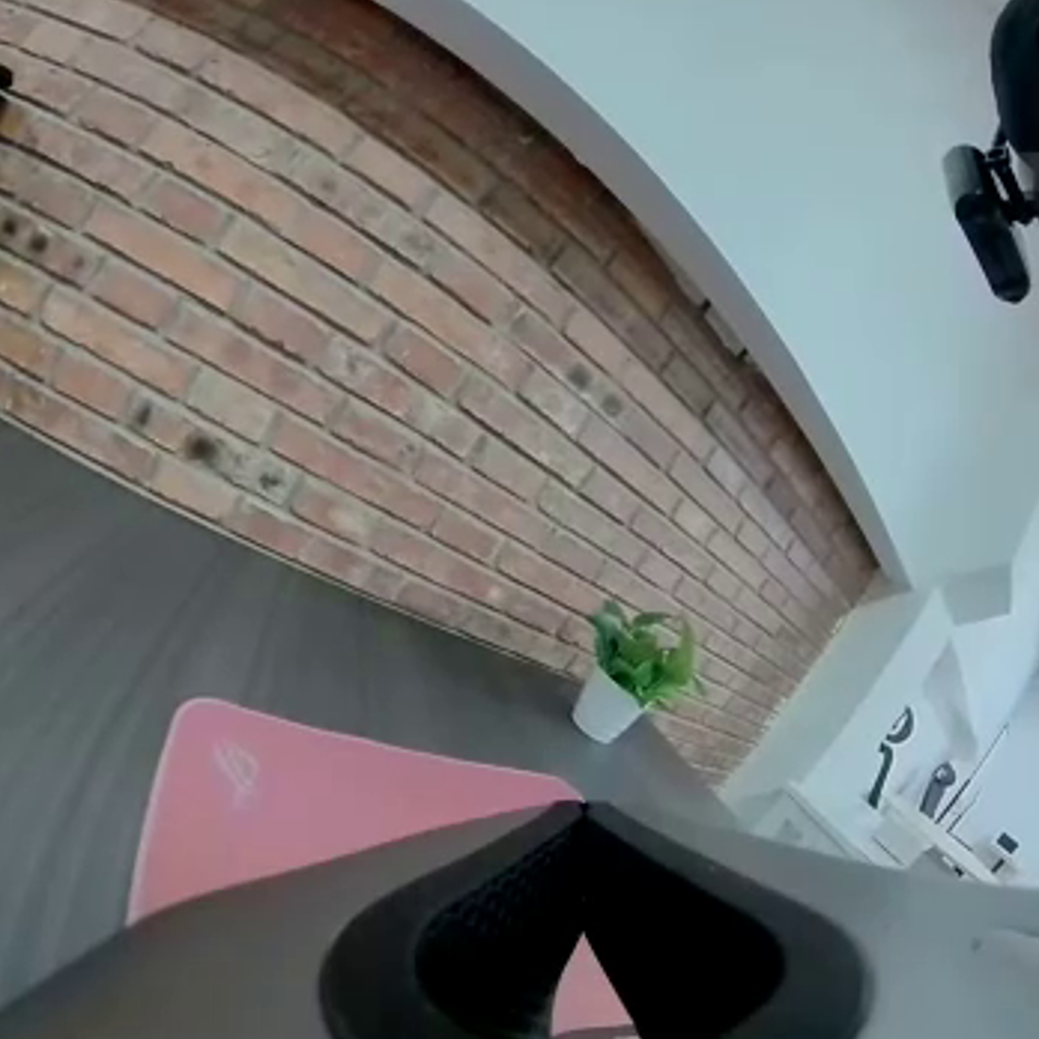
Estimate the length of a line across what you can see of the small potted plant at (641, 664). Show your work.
Physical span ≈ 16.7 cm
Edges: (630, 723), (651, 614)
Span in pixels = sqrt((651 - 630)^2 + (723 - 614)^2) = 111 px
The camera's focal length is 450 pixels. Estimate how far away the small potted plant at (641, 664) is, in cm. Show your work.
Depth = focal length * physical span / span in pixels = 450 * 16.7 / 111 = 67.7 cm
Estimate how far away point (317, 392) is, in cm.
49.4
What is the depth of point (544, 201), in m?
0.500
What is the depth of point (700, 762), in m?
1.236
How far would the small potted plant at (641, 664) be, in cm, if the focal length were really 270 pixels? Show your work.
Depth = focal length * physical span / span in pixels = 270 * 16.7 / 111 = 40.6 cm
